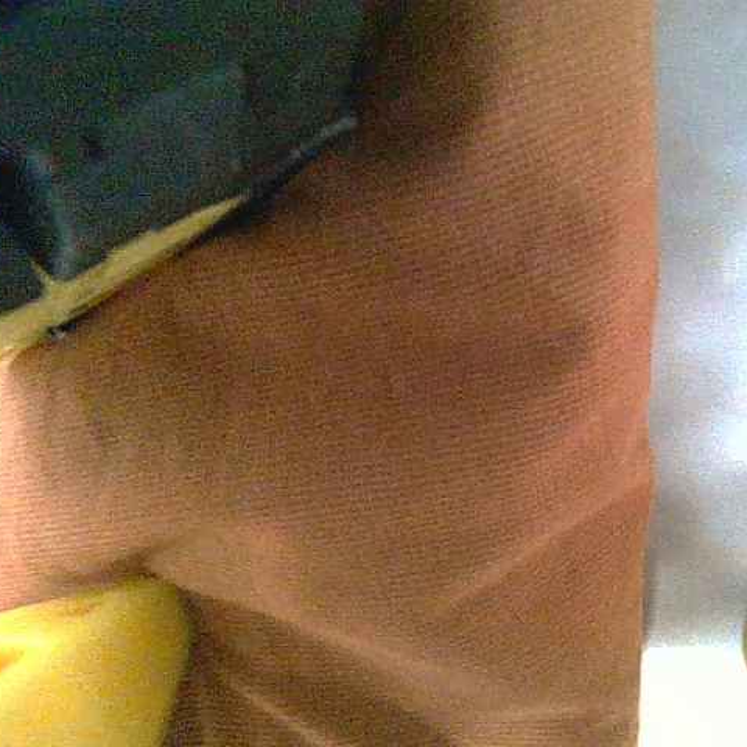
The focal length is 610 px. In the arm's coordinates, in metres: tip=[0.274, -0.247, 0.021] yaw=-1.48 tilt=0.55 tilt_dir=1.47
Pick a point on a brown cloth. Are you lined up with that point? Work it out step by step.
Brown cloth: at (355, 424)
Where the gripper would land: (469, 602)
Error right in the picture ≈ -0.006 m
Error up in the picture ≈ 0.035 m
Picture right, in the arm's axes = (cos(yaw), sin(yaw)) = (cos(-1.48), sin(-1.48)) = (0.091, -0.996)
Picture up, in the arm's axes = (-sin(yaw), cos(yaw)) = (0.996, 0.091)
Move = error right × picture right + error up × picture up = -0.006 × (0.091, -0.996) + 0.035 × (0.996, 0.091) = (0.034, 0.009) m
Goal = tip + move = (0.274, -0.247) + (0.034, 0.009) = (0.308, -0.238) m
Distance to move = √(0.034² + 0.009²) = 0.035 m
Lined up (within 0.02 m)? 0.035 ≥ 0.02, so no
